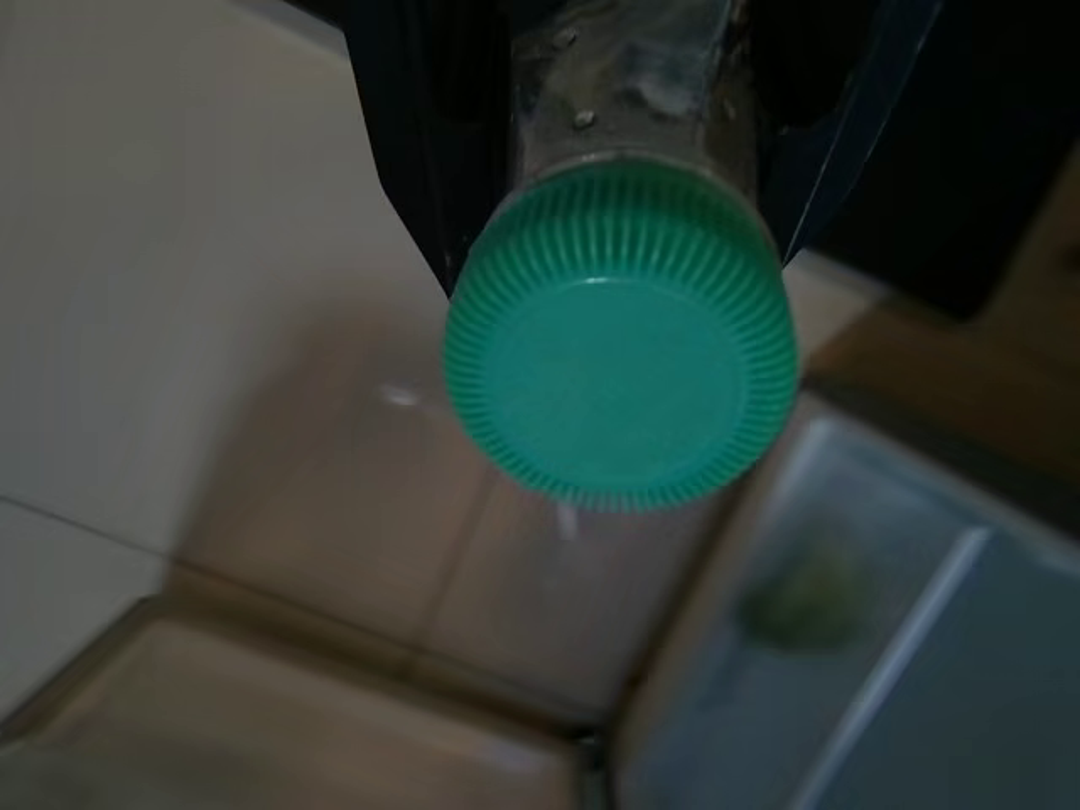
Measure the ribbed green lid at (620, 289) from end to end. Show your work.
Physical span ≈ 3.5 cm
Edge pixels: (620, 161), (620, 507)
Span in the image = 507 − 161 = 346 px
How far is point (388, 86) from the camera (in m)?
0.067
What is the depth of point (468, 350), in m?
0.064
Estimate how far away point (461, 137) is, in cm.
7.0
